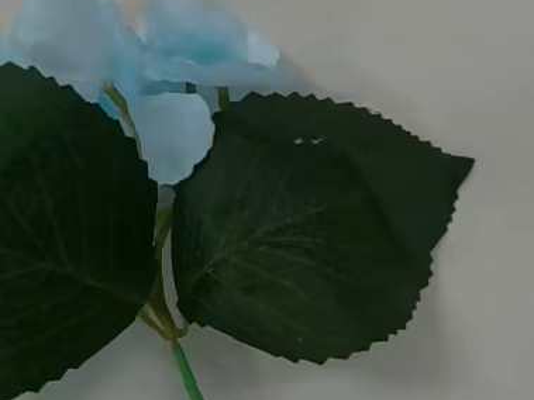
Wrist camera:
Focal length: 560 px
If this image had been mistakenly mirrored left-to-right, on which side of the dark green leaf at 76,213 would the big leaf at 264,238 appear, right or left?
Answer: Left.
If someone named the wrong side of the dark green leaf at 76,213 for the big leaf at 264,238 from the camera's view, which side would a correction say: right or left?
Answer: Right.
